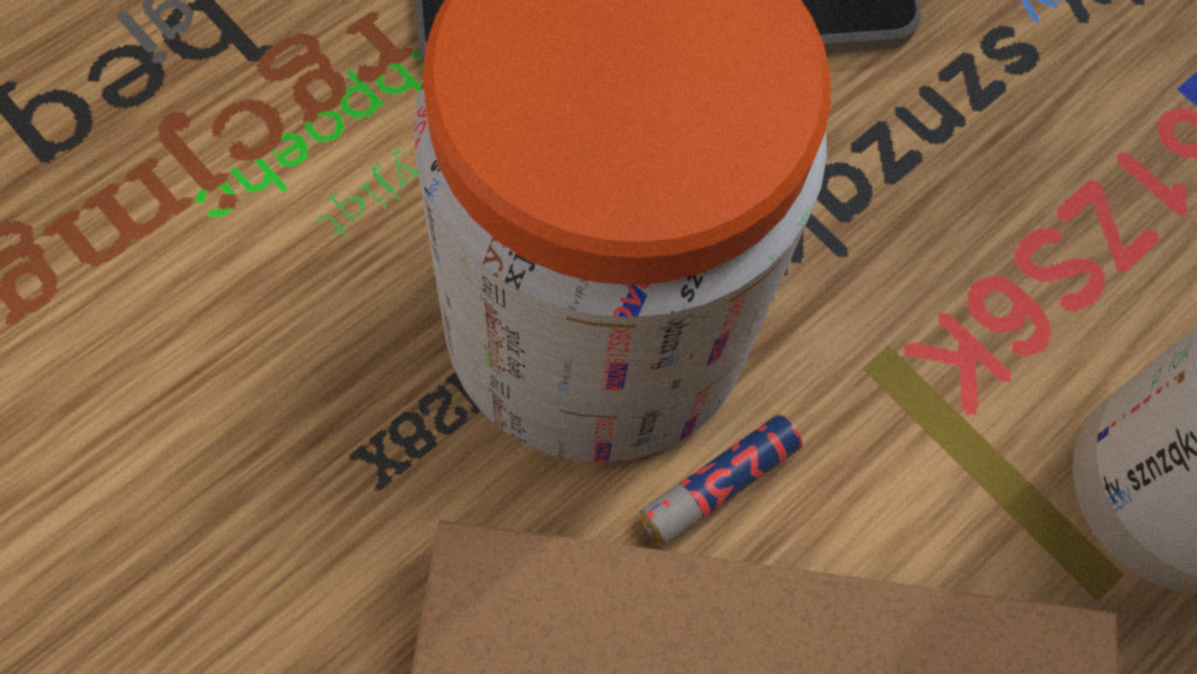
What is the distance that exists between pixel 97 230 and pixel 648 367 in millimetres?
169

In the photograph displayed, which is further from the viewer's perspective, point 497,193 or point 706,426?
point 706,426

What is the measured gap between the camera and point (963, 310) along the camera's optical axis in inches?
13.33

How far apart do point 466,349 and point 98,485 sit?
10.2 cm

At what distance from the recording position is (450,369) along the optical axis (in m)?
0.325

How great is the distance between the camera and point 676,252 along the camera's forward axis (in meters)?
0.212

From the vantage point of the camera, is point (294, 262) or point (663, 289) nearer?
point (663, 289)

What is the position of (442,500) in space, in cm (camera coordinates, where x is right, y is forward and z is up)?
(-3.9, 31.2, -4.1)

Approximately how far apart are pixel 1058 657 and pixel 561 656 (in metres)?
0.108

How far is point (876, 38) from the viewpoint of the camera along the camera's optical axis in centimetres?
36.3

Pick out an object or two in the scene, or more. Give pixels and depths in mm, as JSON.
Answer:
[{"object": "battery", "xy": [721, 480], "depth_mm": 306}]

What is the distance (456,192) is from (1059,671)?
16.6 centimetres

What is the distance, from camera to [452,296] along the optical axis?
0.262 metres

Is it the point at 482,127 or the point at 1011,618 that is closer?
the point at 482,127

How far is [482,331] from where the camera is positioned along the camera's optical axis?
0.260 m

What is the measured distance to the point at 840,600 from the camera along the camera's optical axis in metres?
0.276

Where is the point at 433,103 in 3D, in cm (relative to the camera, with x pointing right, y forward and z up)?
(-2.9, 21.9, 4.1)

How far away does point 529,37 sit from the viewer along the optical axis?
0.737ft
